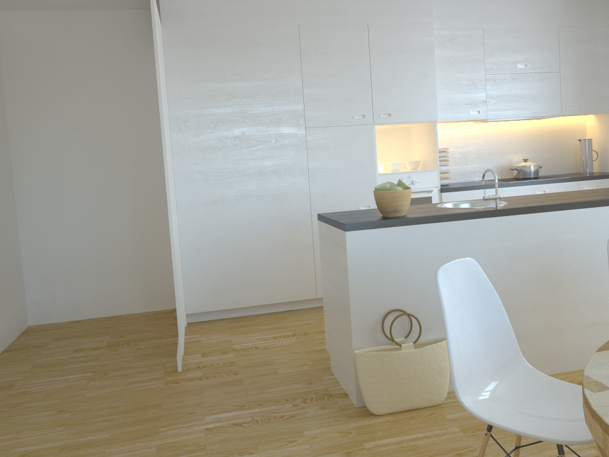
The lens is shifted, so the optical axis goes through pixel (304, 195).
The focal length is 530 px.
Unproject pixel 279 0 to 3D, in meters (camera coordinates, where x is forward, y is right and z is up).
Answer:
(4.31, -0.20, 1.59)

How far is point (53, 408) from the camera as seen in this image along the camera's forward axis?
2.93 metres

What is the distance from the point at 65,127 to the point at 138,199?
87cm

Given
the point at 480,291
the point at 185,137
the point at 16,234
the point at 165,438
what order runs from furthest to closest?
the point at 16,234 > the point at 185,137 > the point at 165,438 > the point at 480,291

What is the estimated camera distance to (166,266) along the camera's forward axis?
4.82m

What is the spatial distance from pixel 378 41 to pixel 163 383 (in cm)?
316

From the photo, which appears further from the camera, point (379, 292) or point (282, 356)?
point (282, 356)

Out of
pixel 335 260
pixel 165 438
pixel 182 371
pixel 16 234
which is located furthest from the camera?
pixel 16 234

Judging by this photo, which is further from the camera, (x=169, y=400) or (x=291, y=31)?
(x=291, y=31)

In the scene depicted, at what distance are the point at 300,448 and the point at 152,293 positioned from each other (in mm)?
2822

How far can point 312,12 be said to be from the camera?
436cm

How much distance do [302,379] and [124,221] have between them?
2.44 m

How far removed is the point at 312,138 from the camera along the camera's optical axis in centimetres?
442

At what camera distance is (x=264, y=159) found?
4.35 m

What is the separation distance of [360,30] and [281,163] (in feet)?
4.31

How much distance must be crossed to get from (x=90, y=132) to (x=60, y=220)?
0.81 metres

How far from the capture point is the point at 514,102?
5.02 meters

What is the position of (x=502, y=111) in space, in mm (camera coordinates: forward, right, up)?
(4995, 1877, 794)

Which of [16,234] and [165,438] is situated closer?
[165,438]

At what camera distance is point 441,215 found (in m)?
2.75

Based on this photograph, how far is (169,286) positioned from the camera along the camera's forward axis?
4.83 metres

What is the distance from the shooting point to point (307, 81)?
4386mm

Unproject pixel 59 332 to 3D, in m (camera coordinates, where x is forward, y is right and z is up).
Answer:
(4.35, -2.02, -1.13)
